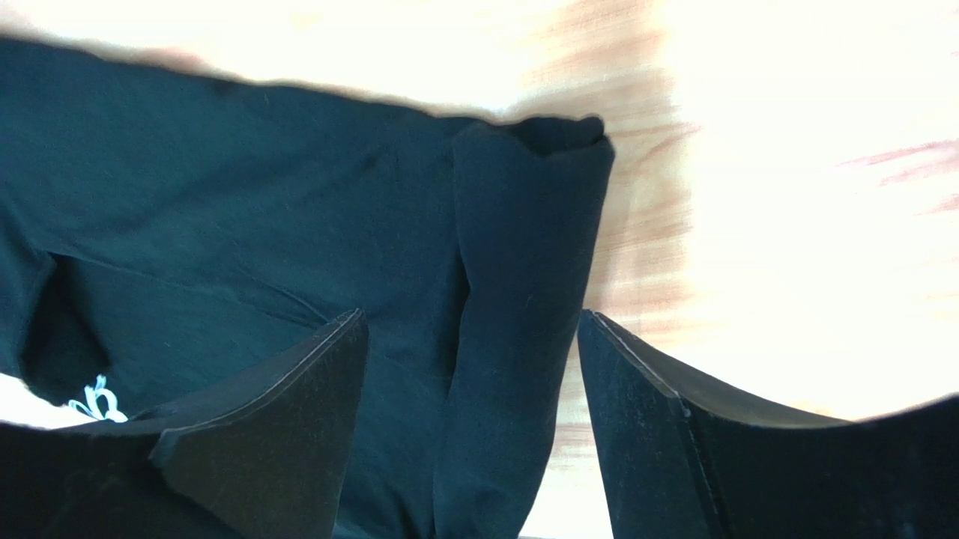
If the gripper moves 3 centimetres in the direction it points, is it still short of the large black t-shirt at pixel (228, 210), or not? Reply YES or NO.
YES.
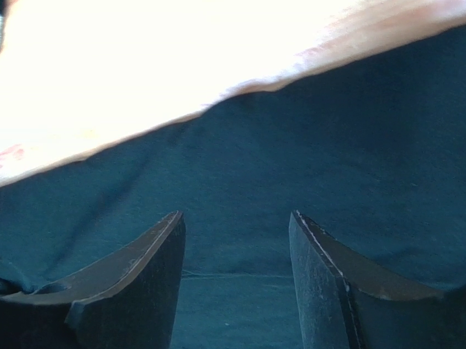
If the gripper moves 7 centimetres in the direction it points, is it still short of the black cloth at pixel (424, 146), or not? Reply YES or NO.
NO.
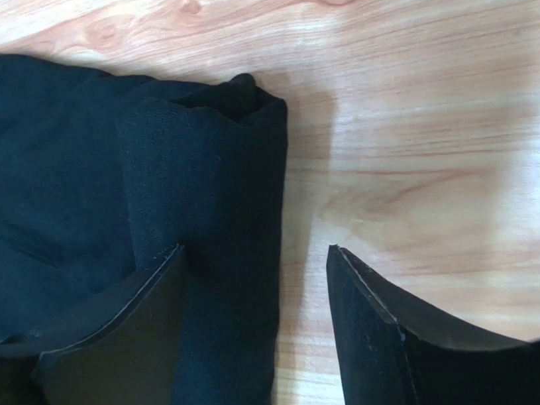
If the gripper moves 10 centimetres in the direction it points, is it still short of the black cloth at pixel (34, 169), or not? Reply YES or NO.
NO.
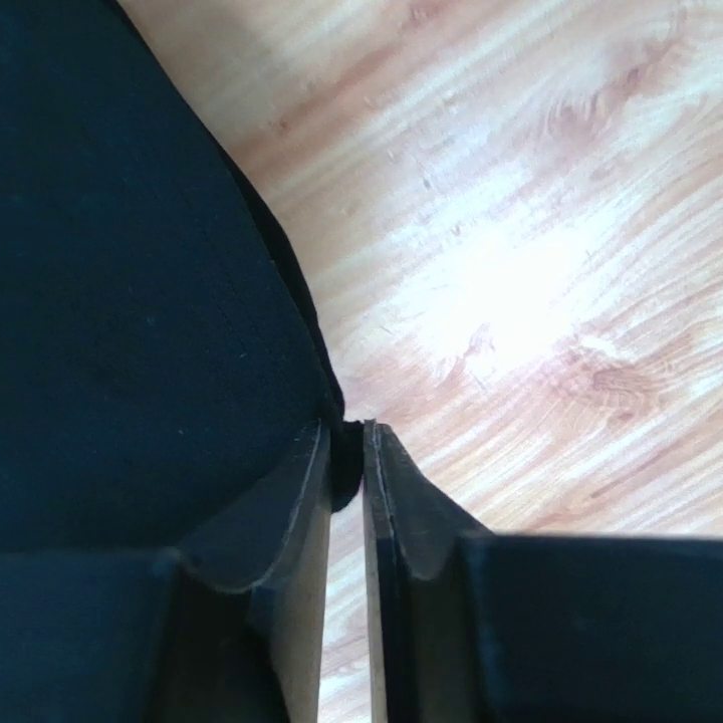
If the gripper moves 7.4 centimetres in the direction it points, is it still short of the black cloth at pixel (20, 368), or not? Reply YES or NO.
NO.
